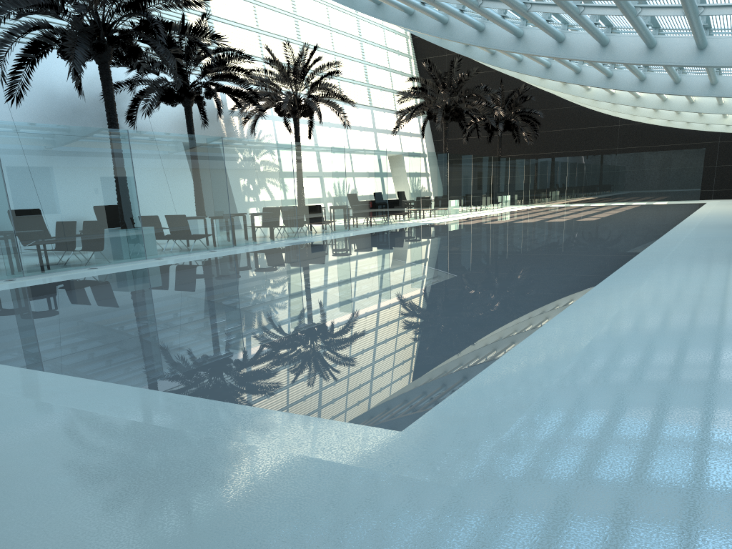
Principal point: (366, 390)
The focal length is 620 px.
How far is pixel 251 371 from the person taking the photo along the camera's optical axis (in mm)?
4792

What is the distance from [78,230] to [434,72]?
20.5 meters

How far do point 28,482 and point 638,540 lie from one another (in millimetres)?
2656

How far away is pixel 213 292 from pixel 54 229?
4.99m

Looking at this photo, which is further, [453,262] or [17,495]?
[453,262]

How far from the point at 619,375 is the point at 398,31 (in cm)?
4058

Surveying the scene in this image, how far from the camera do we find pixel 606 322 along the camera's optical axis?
5825 millimetres

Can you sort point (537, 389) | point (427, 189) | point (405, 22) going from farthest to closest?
point (427, 189) > point (405, 22) > point (537, 389)

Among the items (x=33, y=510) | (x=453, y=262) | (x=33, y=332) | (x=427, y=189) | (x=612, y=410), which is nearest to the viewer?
(x=33, y=510)

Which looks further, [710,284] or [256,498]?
[710,284]

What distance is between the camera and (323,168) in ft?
62.4

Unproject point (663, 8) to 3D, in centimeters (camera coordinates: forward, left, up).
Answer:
(1038, -496, 635)

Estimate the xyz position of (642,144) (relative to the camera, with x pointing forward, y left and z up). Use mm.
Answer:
(35180, -15596, 13871)

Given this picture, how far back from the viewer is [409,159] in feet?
78.0

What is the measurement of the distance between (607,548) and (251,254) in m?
13.1

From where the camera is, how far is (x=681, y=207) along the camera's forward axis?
27942 mm

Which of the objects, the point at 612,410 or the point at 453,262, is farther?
the point at 453,262

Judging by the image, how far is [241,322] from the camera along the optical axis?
21.8 feet

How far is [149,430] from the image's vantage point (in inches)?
139

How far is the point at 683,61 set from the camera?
12834 millimetres

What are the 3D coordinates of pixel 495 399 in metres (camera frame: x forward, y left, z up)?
(3.88, -0.80, -0.05)

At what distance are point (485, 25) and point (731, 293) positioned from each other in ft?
35.2

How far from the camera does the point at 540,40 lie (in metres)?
14.0
